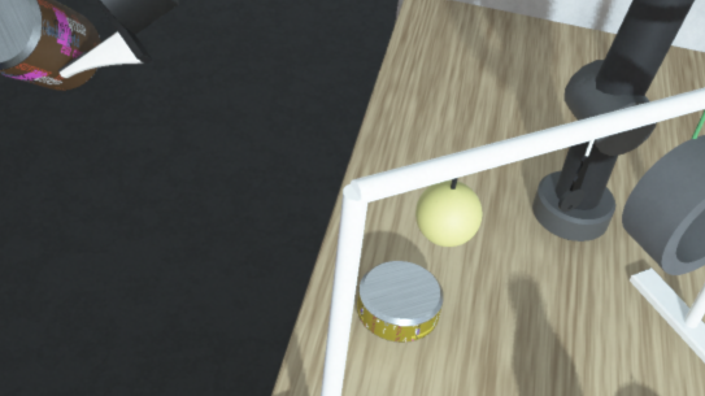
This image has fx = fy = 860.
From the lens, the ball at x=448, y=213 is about 0.527 m away.
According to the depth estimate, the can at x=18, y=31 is 0.605 m from the camera.
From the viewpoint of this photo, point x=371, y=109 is 1.121 m away.
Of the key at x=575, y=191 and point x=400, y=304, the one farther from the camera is point x=400, y=304.
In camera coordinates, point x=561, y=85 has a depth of 1.207 m.
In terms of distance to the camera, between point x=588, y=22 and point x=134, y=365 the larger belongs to point x=134, y=365.
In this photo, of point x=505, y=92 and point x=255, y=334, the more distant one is point x=255, y=334.
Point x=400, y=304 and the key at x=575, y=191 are 0.283 m apart.
